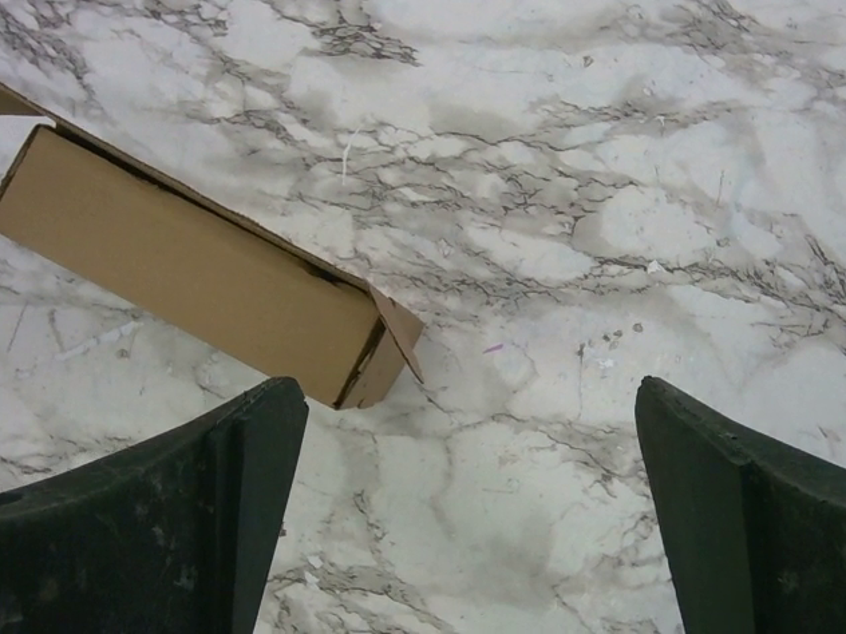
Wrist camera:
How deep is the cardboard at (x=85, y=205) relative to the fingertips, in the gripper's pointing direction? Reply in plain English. Counting only the direction the gripper points, the cardboard at (x=85, y=205) is ahead of the jaw tips by 11.6 cm.
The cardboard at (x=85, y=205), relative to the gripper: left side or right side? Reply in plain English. For alignment with the cardboard at (x=85, y=205), the direction of travel is left.
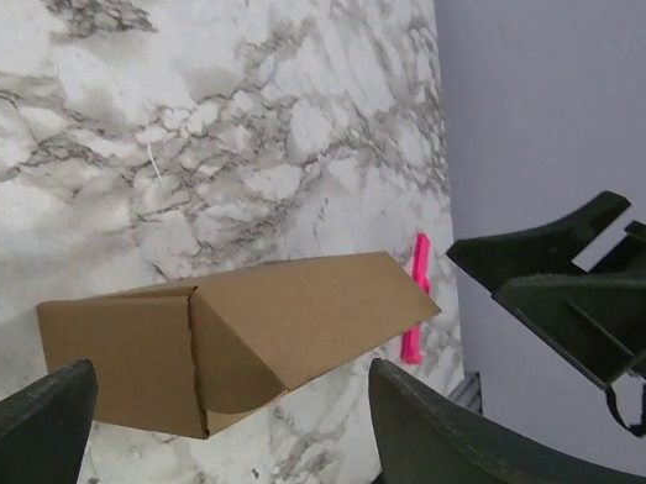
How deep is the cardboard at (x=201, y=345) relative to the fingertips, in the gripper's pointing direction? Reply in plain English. Counting only the direction the gripper points, the cardboard at (x=201, y=345) is ahead of the jaw tips by 2.5 cm.
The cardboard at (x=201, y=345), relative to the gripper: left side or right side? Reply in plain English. For alignment with the cardboard at (x=201, y=345), the direction of travel is left.
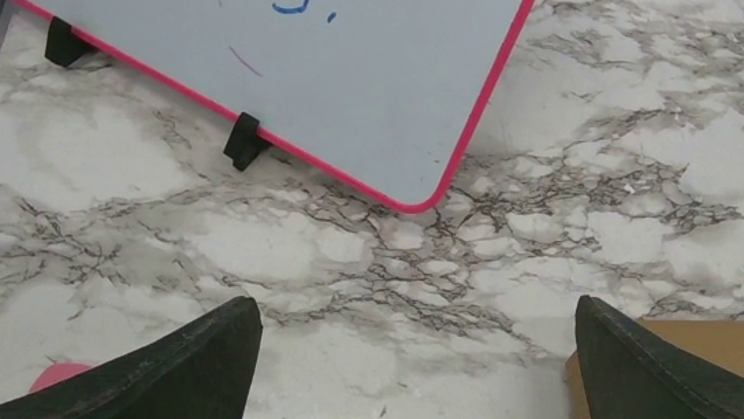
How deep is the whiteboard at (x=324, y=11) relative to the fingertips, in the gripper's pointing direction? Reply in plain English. Counting only the direction the gripper points, the whiteboard at (x=324, y=11) is ahead of the jaw tips by 24.7 cm.
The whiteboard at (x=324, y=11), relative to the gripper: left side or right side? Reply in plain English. For alignment with the whiteboard at (x=324, y=11), the direction of travel is left.
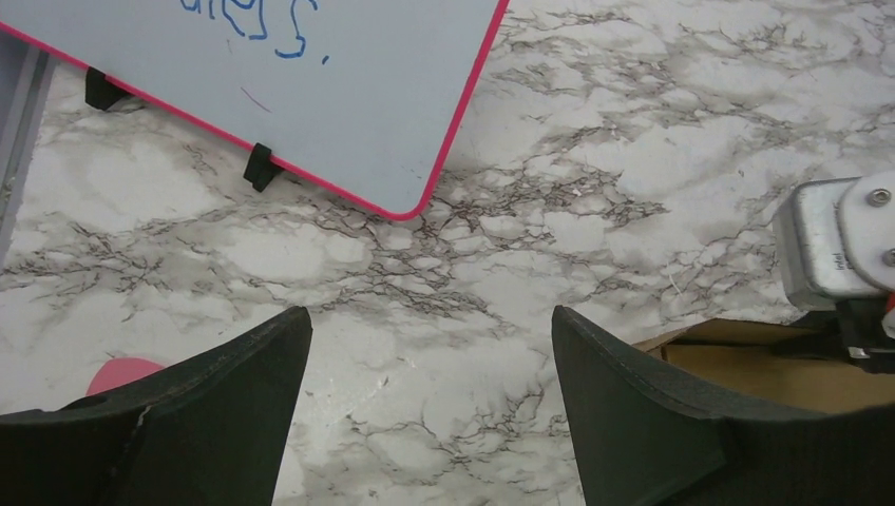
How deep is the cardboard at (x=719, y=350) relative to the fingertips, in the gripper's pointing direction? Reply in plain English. Counting only the direction the gripper points, the cardboard at (x=719, y=350) is ahead of the jaw tips by 5.6 cm.
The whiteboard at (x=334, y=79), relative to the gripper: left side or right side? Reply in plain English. For alignment with the whiteboard at (x=334, y=79), the direction of travel is left.
